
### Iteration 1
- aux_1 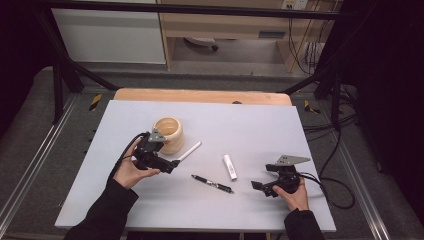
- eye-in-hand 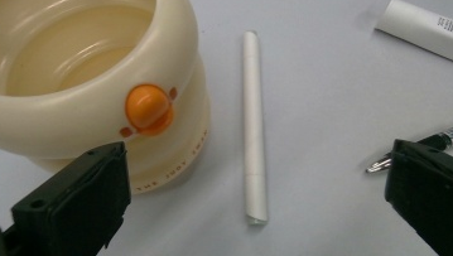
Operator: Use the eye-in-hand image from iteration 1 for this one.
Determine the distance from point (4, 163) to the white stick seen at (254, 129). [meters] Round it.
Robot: roughly 0.17 meters

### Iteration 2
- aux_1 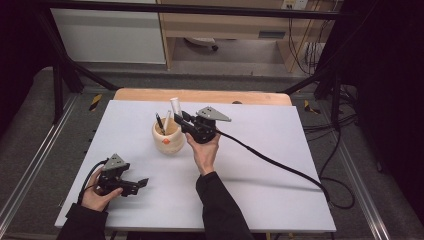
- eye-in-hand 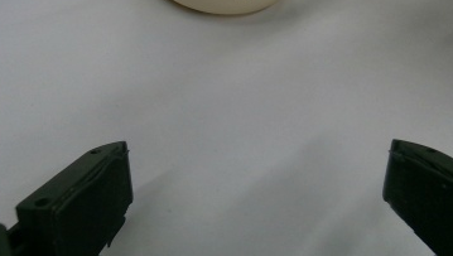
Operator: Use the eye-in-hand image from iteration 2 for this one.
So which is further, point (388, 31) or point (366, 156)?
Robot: point (388, 31)
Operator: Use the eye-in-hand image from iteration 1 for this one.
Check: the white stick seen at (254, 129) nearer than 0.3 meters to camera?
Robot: yes
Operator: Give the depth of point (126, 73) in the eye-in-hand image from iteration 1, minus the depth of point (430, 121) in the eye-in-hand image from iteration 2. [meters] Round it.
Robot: -0.05 meters
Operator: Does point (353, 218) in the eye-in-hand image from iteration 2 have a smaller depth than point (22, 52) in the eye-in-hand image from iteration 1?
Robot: yes
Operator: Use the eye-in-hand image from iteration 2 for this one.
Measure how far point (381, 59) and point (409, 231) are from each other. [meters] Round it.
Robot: roughly 0.11 meters
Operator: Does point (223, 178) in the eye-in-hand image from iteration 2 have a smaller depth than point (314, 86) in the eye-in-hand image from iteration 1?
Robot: yes
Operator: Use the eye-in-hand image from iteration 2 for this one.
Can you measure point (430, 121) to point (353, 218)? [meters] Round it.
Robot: roughly 0.08 meters
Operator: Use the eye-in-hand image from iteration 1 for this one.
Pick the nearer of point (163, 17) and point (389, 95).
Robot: point (163, 17)
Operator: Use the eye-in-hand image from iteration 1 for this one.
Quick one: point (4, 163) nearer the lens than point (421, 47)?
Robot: yes
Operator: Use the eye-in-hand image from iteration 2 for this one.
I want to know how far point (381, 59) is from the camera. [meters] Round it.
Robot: roughly 0.17 meters
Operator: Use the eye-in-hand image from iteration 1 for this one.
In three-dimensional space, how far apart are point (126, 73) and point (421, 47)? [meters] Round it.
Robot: roughly 0.23 meters
